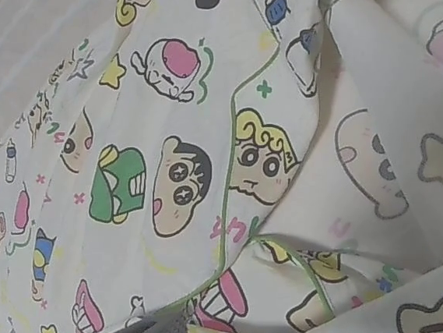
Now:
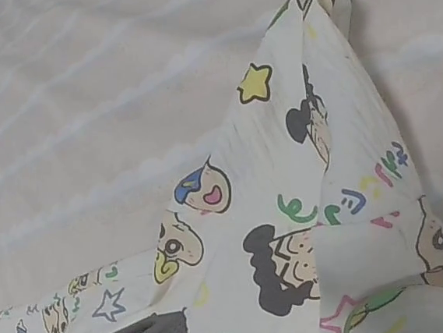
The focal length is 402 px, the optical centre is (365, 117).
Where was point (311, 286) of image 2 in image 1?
out of view
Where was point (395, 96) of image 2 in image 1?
out of view
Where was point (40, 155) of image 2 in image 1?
[24, 13]
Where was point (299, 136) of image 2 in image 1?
out of view
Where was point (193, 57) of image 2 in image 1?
out of view
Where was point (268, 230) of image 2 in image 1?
out of view
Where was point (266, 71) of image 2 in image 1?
out of view
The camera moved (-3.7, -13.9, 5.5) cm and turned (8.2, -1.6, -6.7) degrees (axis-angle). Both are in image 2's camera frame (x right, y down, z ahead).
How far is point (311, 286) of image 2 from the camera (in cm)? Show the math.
In image 1: out of view, so can't triangulate
Depth by eye ≈ 18.5 cm
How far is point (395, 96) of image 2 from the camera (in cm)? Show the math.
In image 1: out of view, so can't triangulate
Depth by eye ≈ 21.2 cm
